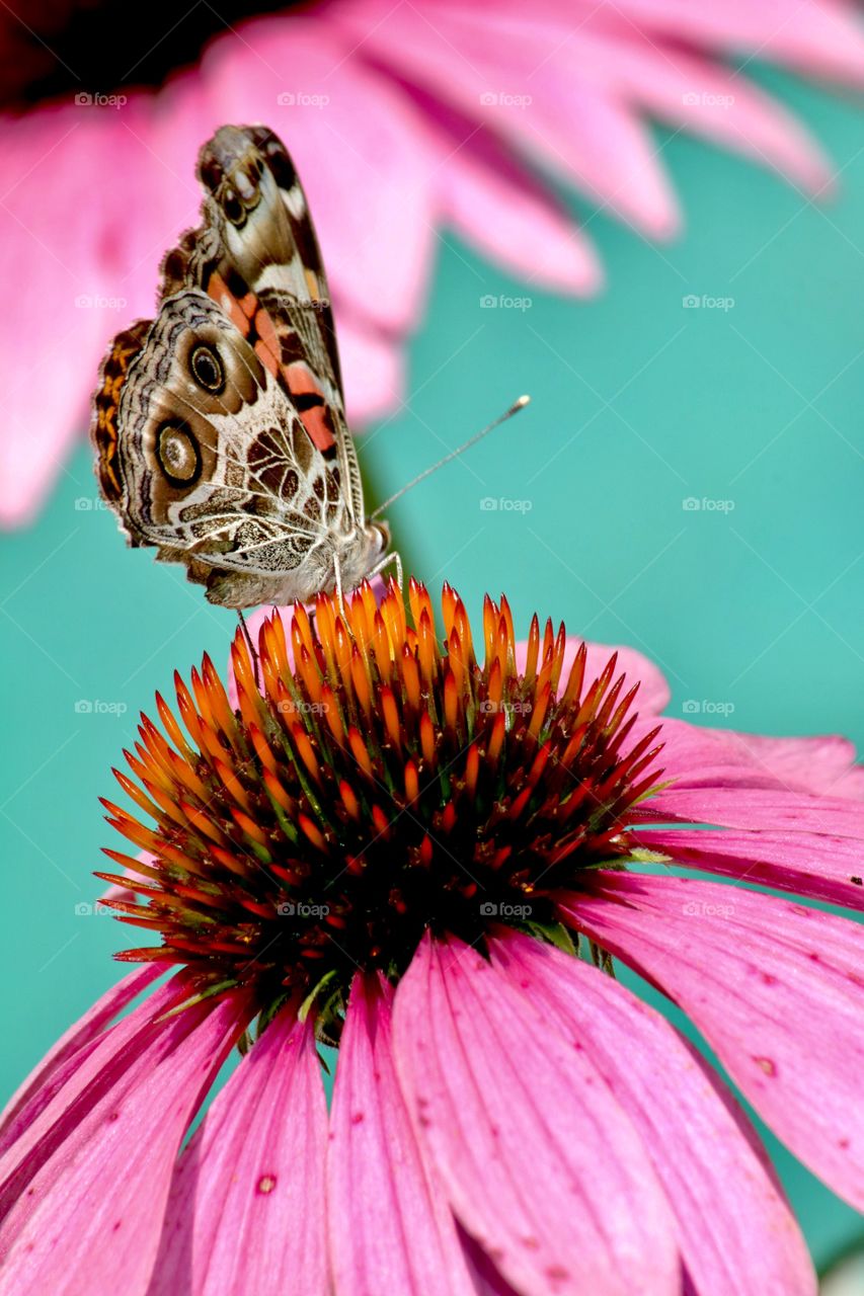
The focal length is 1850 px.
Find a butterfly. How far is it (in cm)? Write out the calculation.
Location: (239, 398)
Edges: (227, 126), (246, 604)
Size in pixels = sqrt((246 - 227)**2 + (604 - 126)**2) = 478 px
Real size ~ 3.0 cm
Depth = focal length * real size / size in pixels = 1850 * 3.0 / 478 = 11.6 cm
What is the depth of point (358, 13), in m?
0.13
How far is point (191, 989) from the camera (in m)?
0.10
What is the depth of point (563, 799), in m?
0.10
